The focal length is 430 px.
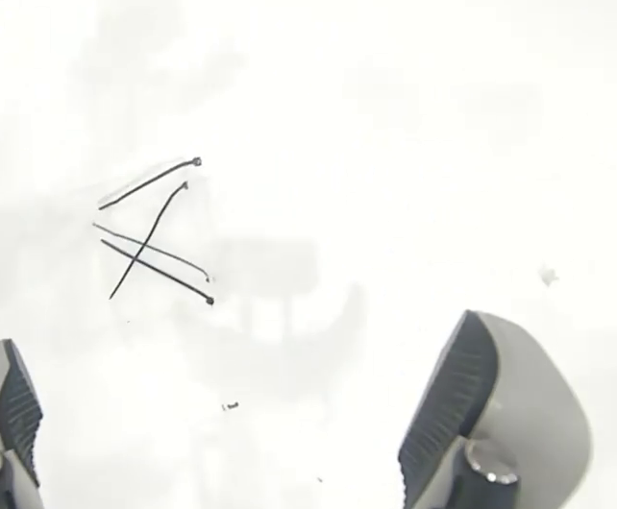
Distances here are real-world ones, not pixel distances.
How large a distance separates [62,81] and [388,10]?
8.68 inches

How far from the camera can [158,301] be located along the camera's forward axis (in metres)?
0.285

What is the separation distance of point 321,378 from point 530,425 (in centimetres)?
20.4

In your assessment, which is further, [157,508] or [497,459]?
[157,508]

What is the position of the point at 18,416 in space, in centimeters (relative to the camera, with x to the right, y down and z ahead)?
(-6.9, 3.8, 8.6)

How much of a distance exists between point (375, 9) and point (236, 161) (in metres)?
0.121

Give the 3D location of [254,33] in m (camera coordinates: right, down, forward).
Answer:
(-0.039, -0.140, 0.296)

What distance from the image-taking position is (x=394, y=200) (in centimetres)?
28.7

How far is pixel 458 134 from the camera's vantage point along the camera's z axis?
289 mm

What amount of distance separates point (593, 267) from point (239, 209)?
0.685 ft

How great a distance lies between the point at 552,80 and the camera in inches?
11.44

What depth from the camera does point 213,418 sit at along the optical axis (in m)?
0.280

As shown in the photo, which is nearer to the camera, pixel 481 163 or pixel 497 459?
pixel 497 459

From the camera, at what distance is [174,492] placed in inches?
10.89

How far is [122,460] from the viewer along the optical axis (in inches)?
10.96

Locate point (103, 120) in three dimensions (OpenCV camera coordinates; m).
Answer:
(-0.147, -0.094, 0.294)

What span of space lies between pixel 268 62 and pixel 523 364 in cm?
25.7

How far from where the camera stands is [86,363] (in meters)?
0.283

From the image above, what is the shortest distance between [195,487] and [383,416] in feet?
0.462

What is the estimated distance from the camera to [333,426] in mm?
278
